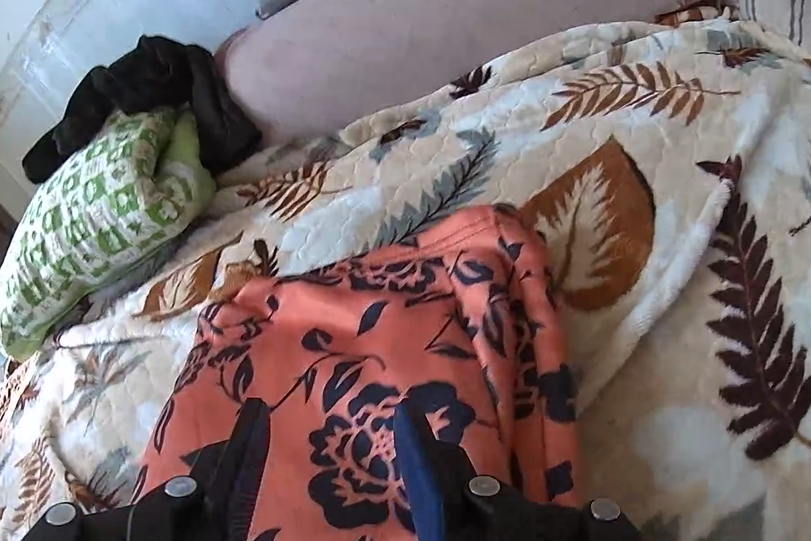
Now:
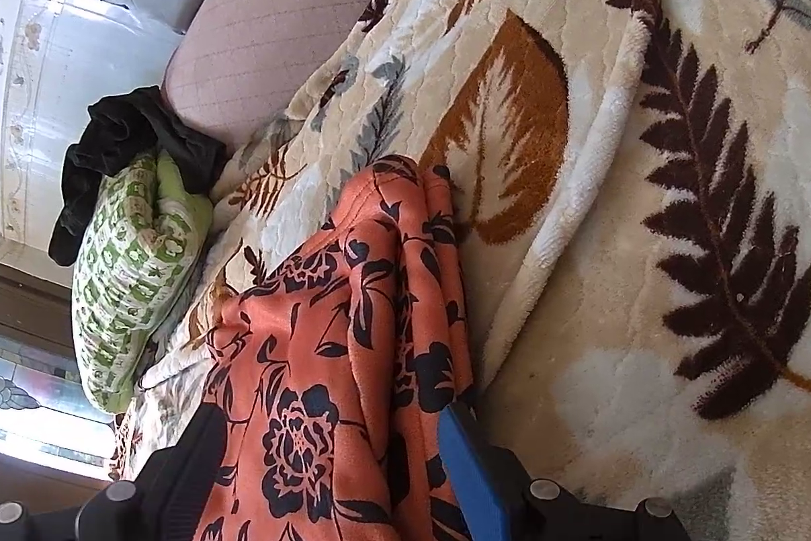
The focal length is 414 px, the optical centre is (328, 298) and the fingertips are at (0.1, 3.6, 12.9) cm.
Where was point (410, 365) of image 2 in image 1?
[531, 381]
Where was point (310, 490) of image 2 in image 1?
[400, 501]
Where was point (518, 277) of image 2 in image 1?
[615, 336]
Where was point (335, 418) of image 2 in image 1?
[465, 417]
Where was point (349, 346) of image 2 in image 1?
[480, 351]
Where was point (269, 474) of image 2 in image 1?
[322, 477]
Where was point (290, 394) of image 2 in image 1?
[383, 388]
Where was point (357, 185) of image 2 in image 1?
[470, 215]
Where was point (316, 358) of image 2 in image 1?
[431, 356]
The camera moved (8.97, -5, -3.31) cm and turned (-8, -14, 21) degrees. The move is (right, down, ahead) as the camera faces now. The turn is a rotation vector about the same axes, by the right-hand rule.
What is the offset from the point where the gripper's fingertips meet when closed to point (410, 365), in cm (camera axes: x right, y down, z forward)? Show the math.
Match in image 1: (531, 381)
Lens distortion: too large to triangulate
Estimated depth ~ 16.3 cm
Right of the camera = (x - centre x) * depth / focal length = (410 - 328) * 16.3 / 414 = 3.2 cm
Down from the camera = (y - centre y) * depth / focal length = (365 - 298) * 16.3 / 414 = 2.6 cm
From the fingertips = (right, down, depth) - fingertips = (3.2, 2.6, 16.3) - (0.1, 3.6, 12.9) = (3.1, -1.0, 3.4) cm
Would closing now pinch that exact spot? no
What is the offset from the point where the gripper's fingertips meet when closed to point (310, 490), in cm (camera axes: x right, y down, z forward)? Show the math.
Match in image 1: (400, 501)
Lens distortion: large, but it mostly cancels out here
Without the rotation = (400, 501) rotated by (8, 14, -21) degrees = (565, 391)
Shift in x = 565 - 310 = 255 px
Pixels from centre = 565 - 328 = 237 px
Depth = (focal length * move right - pixels from centre * move ahead) / shift = (414 * 8.97 - 237 * (-3.31)) / 255 = (3713.58 - (-784.47)) / 255 = 4498.05 / 255 = 17.6 cm
Right of the camera ~ -0.8 cm
Down from the camera ~ 8.9 cm
From the fingertips = (right, down, depth) - fingertips = (-0.8, 8.9, 17.6) - (0.1, 3.6, 12.9) = (-0.9, 5.3, 4.7) cm
Would closing now pinch that exact spot? no
